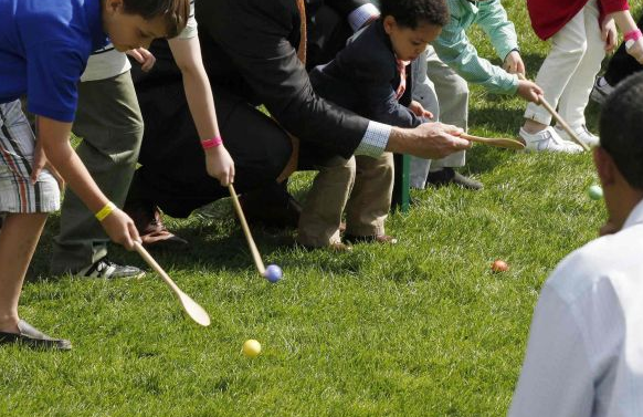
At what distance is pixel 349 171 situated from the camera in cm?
1025

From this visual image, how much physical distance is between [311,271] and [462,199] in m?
1.68

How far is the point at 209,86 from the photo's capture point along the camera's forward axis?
951cm

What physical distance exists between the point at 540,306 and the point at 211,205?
7454mm

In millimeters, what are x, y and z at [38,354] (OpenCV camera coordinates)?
(-903, 465, 8590)

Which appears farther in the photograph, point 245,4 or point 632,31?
point 632,31

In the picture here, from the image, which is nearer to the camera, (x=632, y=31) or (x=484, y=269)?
(x=484, y=269)

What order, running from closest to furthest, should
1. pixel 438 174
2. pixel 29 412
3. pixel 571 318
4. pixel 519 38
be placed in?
pixel 571 318 → pixel 29 412 → pixel 438 174 → pixel 519 38

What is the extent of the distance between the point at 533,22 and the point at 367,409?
4992 millimetres

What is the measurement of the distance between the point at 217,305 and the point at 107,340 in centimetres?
61

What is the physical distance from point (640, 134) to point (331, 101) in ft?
19.8

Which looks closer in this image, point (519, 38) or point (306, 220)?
point (306, 220)

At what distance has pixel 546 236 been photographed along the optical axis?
35.4 feet

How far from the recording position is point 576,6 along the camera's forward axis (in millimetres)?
12535

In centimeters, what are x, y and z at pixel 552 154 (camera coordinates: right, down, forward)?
(109, -26, 1267)

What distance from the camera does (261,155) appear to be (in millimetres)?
10129

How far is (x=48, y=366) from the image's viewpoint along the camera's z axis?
8.48m

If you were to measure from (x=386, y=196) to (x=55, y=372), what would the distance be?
96.3 inches

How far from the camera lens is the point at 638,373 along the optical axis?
3.89 m

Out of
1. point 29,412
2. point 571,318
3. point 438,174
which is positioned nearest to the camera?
point 571,318

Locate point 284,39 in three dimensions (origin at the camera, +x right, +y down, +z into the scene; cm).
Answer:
(-14, -62, 984)

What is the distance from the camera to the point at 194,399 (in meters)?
8.16

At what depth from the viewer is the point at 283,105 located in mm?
9757
